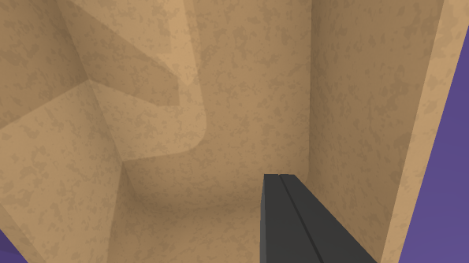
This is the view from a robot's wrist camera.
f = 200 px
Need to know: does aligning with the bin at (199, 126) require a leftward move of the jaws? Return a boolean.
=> true
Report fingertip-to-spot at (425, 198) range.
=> 6.7 in
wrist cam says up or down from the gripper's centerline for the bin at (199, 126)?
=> up
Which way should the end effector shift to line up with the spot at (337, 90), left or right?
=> right
